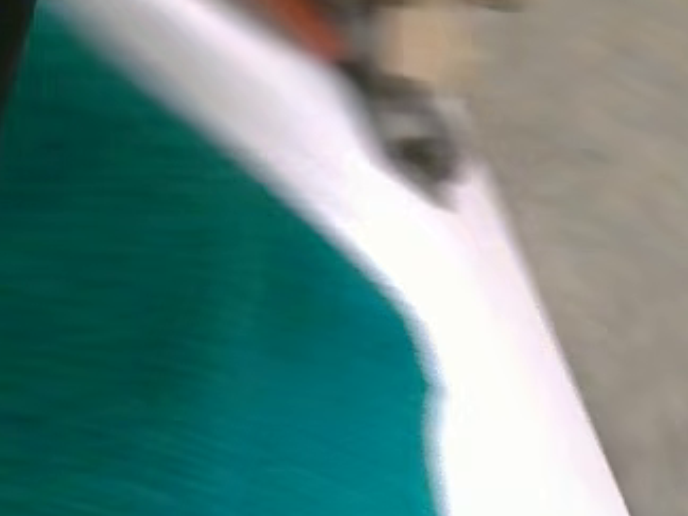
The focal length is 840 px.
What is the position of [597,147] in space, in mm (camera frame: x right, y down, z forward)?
(225, -98, 729)

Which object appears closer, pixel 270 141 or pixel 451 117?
pixel 270 141

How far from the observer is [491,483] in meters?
0.422

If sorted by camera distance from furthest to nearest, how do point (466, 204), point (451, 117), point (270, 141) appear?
1. point (466, 204)
2. point (451, 117)
3. point (270, 141)

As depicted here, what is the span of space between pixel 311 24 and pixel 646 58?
37.0 cm

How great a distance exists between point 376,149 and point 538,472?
0.218 metres

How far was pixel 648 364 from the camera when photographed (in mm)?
650

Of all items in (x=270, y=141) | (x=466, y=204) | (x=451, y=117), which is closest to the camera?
(x=270, y=141)

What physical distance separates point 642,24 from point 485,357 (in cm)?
40.2

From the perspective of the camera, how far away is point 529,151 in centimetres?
76.8

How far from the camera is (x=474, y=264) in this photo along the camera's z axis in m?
0.594

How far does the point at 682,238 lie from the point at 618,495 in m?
0.210

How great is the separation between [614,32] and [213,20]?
18.30 inches

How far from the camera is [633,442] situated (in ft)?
2.096

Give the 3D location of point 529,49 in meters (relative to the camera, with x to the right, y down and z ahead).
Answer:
(0.181, -0.203, 0.803)

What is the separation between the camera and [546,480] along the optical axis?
0.495m

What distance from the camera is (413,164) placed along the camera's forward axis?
0.536 meters

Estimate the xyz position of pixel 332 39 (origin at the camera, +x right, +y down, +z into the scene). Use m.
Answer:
(-0.007, -0.132, 0.505)

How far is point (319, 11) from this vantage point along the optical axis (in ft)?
1.613

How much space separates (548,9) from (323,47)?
380mm

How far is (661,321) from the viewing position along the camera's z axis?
0.653 meters
